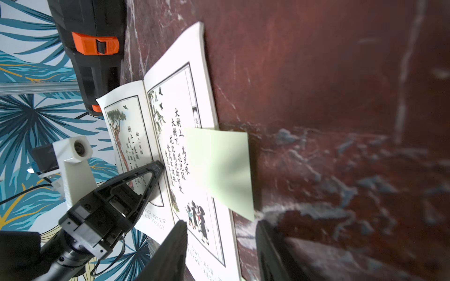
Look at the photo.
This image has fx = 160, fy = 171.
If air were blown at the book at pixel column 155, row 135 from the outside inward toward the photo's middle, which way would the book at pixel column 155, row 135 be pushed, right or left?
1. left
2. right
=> 2
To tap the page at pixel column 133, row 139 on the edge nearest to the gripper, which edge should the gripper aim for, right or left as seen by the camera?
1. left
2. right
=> 2
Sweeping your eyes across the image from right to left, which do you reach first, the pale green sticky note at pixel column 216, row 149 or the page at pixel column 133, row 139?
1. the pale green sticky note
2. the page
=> 1
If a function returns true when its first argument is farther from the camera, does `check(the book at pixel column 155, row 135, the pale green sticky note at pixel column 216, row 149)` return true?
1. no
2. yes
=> 2
